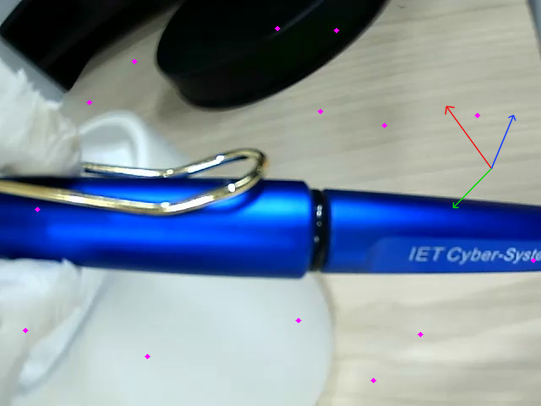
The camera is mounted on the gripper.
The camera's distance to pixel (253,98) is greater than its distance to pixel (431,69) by 2 in.
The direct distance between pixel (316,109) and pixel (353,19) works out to 2 in.
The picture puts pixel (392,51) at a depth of 8 in.
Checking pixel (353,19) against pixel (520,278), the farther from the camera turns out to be pixel (353,19).
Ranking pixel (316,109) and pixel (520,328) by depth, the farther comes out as pixel (316,109).
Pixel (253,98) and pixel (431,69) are 4 in apart.
